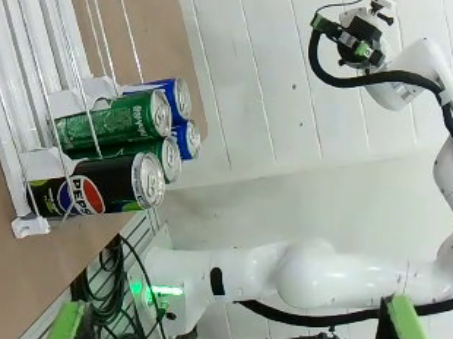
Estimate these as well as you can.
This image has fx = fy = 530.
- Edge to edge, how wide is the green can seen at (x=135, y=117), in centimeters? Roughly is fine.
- I'd say 4 centimeters.
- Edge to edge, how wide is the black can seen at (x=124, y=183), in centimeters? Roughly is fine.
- I'd say 5 centimeters.
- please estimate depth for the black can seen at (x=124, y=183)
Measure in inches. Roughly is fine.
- It's about 19 inches away.
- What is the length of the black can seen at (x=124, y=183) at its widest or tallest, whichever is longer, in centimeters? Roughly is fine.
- Roughly 14 centimeters at its longest.
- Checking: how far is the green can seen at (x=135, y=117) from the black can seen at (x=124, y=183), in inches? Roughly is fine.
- ~3 inches
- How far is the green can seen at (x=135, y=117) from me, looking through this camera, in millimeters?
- I'd estimate 543 millimeters.
